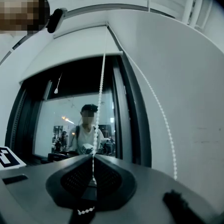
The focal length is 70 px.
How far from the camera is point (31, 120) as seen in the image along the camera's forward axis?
0.367 meters

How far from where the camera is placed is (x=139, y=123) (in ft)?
0.751

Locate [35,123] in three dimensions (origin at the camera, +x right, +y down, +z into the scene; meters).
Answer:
(-0.613, 0.084, 0.407)

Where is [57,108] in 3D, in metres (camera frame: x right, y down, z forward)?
(-0.419, -0.032, 0.483)

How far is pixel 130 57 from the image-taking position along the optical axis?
0.328 m

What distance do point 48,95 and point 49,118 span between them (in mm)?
240

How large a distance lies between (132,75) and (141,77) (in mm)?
56

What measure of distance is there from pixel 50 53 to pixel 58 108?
18.93 inches

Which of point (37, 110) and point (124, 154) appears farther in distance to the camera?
point (37, 110)

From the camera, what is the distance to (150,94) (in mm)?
219

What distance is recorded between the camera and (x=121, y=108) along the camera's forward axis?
11.39 inches

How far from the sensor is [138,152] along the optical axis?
0.691 ft

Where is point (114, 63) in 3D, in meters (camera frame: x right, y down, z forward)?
(0.025, -0.269, 0.387)

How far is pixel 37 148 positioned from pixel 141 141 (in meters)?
0.710

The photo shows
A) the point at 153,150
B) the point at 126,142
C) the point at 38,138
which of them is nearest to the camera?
the point at 153,150

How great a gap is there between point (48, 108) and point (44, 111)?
0.049m

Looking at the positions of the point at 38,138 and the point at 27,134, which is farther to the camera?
the point at 38,138

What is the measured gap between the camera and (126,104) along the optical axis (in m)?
0.295

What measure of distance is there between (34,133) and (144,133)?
73.1 centimetres

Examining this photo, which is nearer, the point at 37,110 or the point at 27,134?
the point at 27,134

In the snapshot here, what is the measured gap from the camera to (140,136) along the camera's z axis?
21.6cm

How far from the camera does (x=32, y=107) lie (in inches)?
15.15

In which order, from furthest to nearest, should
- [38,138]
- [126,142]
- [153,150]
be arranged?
1. [38,138]
2. [126,142]
3. [153,150]
